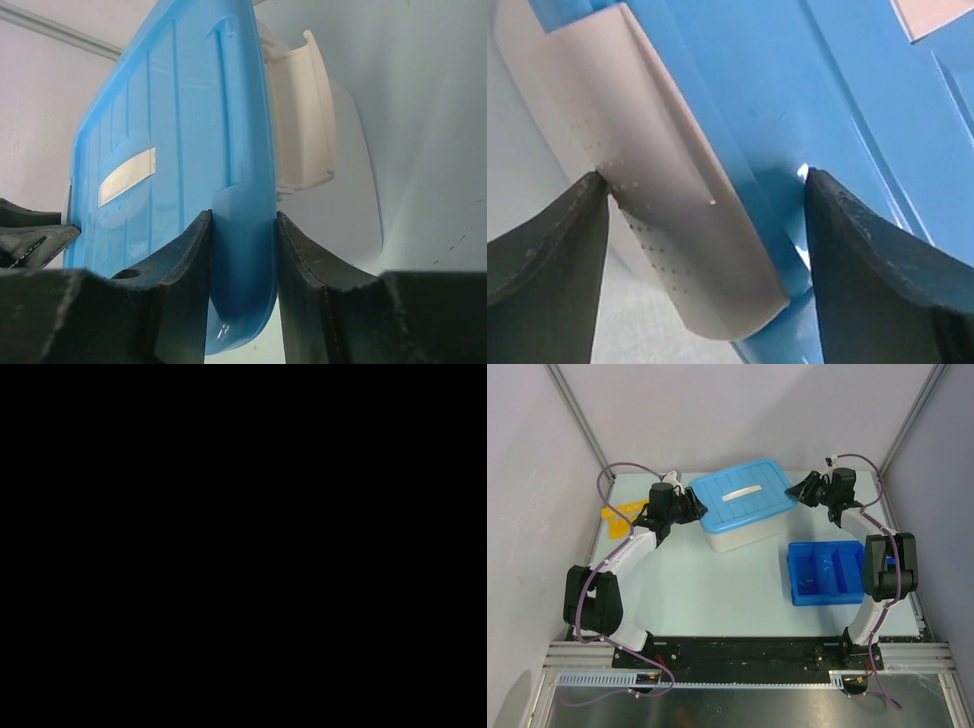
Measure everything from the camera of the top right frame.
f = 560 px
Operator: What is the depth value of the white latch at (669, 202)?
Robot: 127 mm
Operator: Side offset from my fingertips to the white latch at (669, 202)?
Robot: 9 mm to the left
